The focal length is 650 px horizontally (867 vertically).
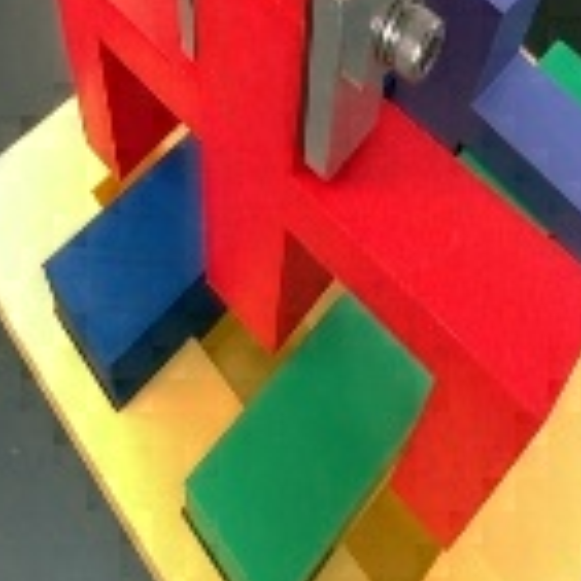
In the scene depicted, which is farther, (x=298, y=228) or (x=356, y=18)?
(x=298, y=228)

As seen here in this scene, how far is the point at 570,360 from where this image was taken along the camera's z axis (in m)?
0.132

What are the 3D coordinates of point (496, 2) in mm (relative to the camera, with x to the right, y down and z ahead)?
(64, -67, 199)

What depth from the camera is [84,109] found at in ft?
0.697

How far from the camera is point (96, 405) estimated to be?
21.9 cm

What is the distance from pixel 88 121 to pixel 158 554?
4.32 inches

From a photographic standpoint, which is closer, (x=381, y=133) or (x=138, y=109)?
(x=381, y=133)

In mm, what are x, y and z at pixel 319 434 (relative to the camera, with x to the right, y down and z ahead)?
(8, 32, 195)

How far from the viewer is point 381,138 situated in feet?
0.495

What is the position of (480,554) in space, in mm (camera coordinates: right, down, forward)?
(60, 62, 215)

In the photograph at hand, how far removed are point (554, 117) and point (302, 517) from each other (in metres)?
0.135

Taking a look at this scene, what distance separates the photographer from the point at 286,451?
19.2 cm

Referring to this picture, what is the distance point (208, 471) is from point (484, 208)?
0.094m

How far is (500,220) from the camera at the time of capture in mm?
144

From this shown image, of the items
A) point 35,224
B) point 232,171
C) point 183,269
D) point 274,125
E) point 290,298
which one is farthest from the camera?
point 35,224

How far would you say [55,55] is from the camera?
1.121 ft

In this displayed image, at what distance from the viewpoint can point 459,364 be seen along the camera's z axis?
0.445 feet

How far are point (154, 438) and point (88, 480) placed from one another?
63 millimetres

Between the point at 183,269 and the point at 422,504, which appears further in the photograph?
the point at 183,269

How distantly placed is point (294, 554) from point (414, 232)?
0.080m

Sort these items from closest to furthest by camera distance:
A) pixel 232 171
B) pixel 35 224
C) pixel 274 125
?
pixel 274 125, pixel 232 171, pixel 35 224

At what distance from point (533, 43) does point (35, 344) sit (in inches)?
11.97

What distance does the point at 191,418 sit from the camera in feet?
0.725
